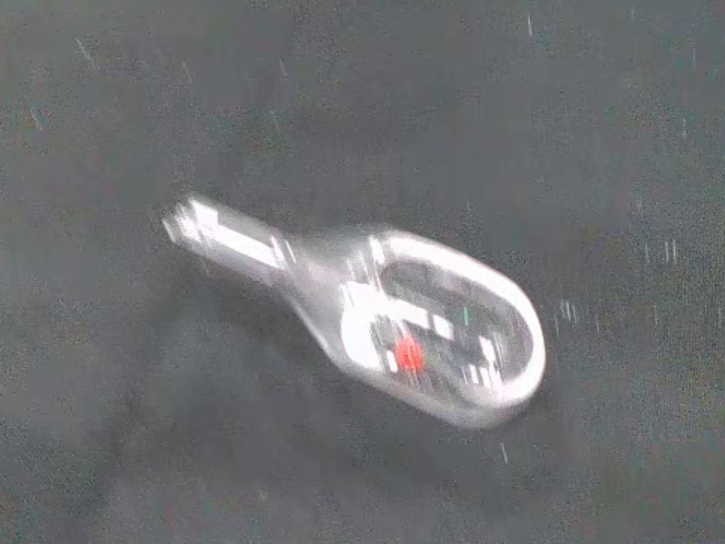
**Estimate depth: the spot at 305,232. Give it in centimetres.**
26.5

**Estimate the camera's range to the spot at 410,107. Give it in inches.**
11.7

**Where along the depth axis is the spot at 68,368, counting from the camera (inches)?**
9.2

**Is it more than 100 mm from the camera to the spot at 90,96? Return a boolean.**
True

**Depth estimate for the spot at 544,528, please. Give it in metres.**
0.214

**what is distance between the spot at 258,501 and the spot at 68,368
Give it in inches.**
2.5

